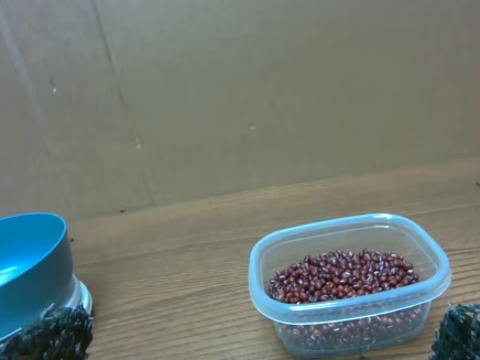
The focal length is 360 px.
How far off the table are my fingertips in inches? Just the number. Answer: 7.3
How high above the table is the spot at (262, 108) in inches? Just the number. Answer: 5.4
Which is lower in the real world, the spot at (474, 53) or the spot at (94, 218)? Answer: spot at (94, 218)
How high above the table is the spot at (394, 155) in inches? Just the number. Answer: 0.8
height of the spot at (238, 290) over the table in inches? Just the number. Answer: 0.0
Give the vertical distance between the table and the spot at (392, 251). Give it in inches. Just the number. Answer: 1.6
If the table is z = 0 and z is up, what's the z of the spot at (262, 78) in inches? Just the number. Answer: 7.2
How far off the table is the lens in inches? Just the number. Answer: 10.1
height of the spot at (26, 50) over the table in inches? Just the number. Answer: 10.9
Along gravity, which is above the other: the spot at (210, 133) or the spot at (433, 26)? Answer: spot at (433, 26)
